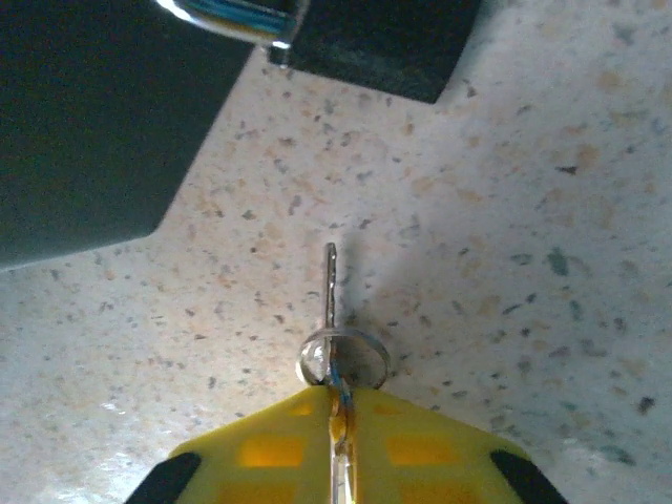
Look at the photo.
So is the dark block near (368, 37) further from the camera than 1.4 in, would you say?
=> Yes.
Which object, the spot at (589, 248) or the key near (331, 286), has more distance to the camera?
=> The key near (331, 286).
what depth is the spot at (635, 477) at
Give it in inches. No need to be exact.
=> 3 in.
Say whether the spot at (542, 282) is located less than 2 in from the camera that shot this.
=> No.
How far is the spot at (557, 266) from where the picture was taken? Give it in inches. No need to be exact.
=> 3 in.
What's the distance to the spot at (589, 423) from the camera position? Give it in inches. No need to be exact.
=> 3 in.
